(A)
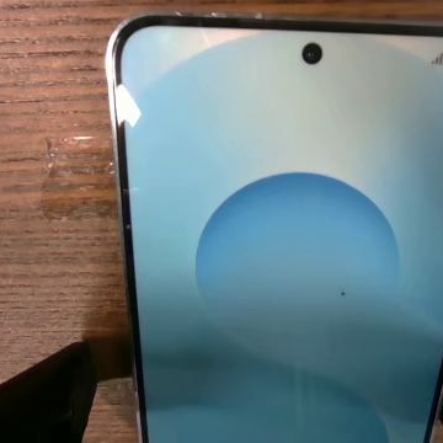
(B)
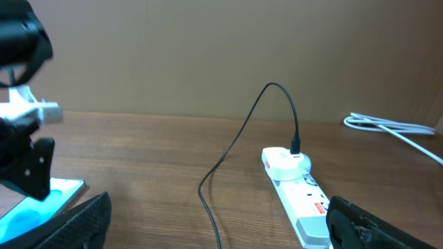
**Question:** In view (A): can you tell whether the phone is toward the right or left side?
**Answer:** right

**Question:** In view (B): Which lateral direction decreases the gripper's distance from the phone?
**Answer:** left

